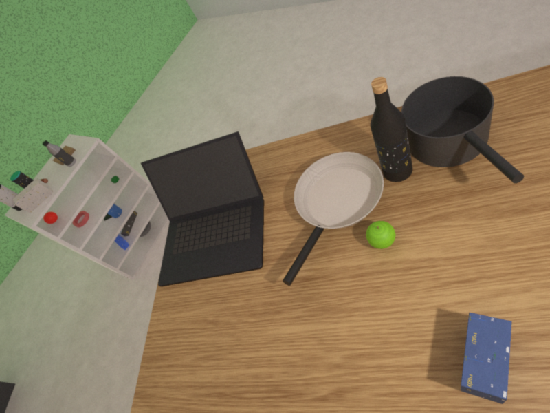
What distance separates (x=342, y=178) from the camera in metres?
1.009

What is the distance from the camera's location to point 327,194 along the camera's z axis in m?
1.000

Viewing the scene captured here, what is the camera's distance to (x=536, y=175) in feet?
2.647

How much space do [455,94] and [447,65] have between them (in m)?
1.631

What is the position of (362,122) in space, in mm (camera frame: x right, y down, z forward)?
(266, -256, 1094)

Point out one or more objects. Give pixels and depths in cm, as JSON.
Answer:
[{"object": "box", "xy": [487, 358], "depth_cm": 60.5}, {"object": "laptop", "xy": [208, 210], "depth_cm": 113.6}, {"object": "pan", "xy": [335, 197], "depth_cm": 98.5}, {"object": "pot", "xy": [451, 118], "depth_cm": 97.1}]

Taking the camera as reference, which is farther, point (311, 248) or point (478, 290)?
point (311, 248)

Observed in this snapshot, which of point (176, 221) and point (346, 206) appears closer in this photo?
point (346, 206)

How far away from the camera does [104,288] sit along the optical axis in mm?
2474

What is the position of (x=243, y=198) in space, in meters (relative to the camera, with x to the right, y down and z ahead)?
(-0.095, -0.024, 1.091)

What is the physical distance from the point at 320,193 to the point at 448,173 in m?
0.330

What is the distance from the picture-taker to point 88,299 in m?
2.482

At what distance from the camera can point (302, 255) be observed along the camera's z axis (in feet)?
2.839

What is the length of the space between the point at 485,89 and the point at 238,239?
0.730 meters

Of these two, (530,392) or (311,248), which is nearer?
(530,392)

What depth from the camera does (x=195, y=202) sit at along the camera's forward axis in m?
1.133

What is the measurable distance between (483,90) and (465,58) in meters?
1.718

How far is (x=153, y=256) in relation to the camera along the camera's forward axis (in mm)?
2449
